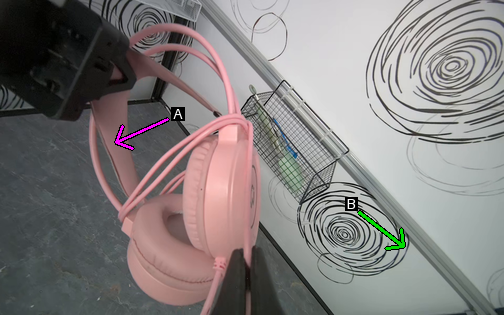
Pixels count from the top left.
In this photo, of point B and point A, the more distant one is point B.
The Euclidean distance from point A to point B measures 72.6 centimetres.
